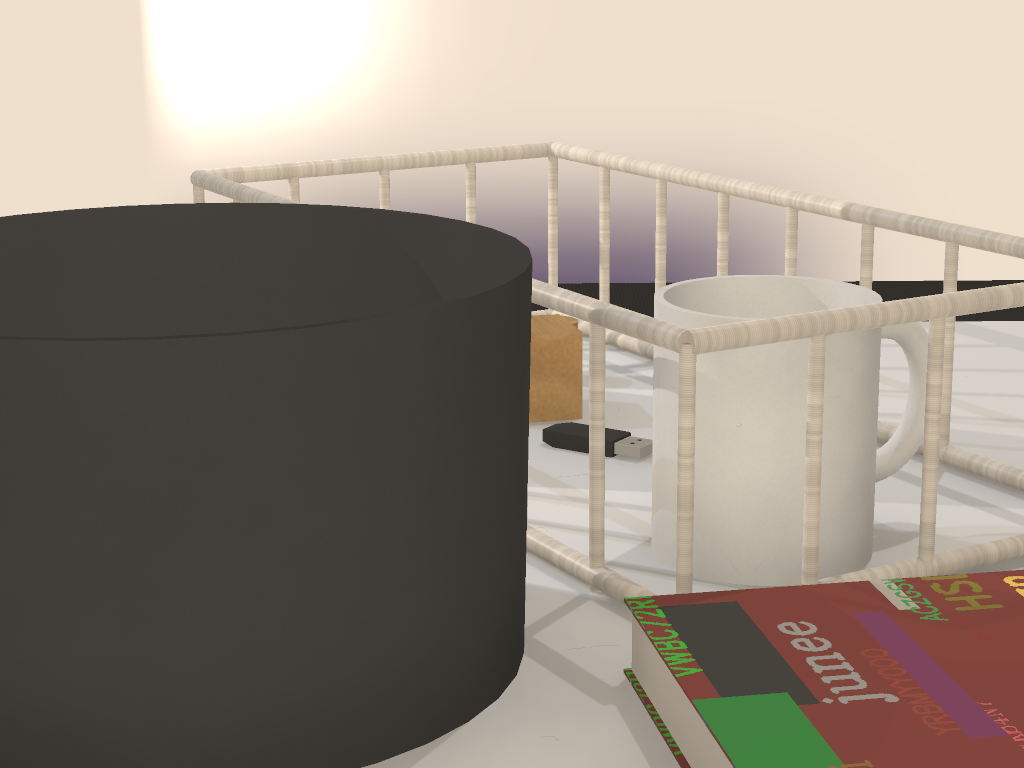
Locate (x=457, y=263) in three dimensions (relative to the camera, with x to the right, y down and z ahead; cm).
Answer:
(-1.7, -3.7, 59.5)

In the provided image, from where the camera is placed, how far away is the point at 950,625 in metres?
0.519

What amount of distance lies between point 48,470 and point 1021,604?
26.4 cm

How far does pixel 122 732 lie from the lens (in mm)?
466

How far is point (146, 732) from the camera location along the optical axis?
467 mm

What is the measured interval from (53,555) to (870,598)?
0.224 m

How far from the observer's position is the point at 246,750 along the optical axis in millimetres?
472

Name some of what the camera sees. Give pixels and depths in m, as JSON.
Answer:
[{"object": "plug", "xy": [579, 440], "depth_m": 0.758}]

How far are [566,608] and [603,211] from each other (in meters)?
0.361

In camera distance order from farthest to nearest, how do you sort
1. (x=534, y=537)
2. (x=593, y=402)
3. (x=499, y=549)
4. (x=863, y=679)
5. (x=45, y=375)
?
(x=534, y=537), (x=593, y=402), (x=499, y=549), (x=863, y=679), (x=45, y=375)

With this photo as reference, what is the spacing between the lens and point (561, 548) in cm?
62.4

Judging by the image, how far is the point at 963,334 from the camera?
95.4 cm

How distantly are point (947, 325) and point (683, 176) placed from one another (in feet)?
0.570

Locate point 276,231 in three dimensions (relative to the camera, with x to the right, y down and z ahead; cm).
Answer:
(-7.6, -4.9, 63.1)

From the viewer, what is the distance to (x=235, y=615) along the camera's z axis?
0.462m

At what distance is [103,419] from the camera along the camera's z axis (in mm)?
445

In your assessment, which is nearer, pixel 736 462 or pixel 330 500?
pixel 330 500

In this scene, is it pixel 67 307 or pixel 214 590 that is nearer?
pixel 214 590
